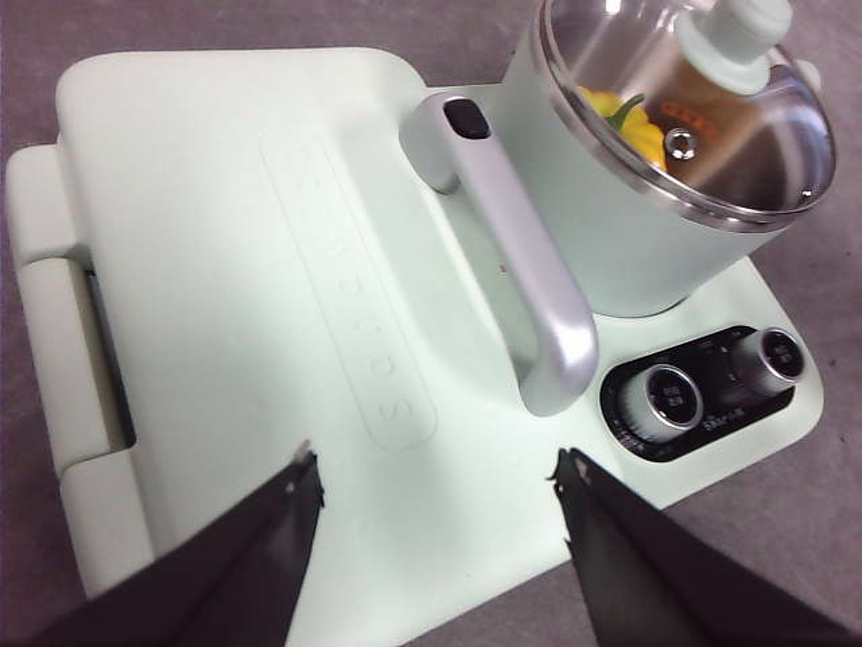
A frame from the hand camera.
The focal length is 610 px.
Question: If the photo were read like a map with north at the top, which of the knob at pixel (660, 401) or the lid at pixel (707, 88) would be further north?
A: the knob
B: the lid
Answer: B

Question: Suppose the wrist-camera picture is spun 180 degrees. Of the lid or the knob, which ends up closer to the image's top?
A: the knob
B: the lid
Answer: A

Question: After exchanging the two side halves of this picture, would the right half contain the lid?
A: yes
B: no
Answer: B

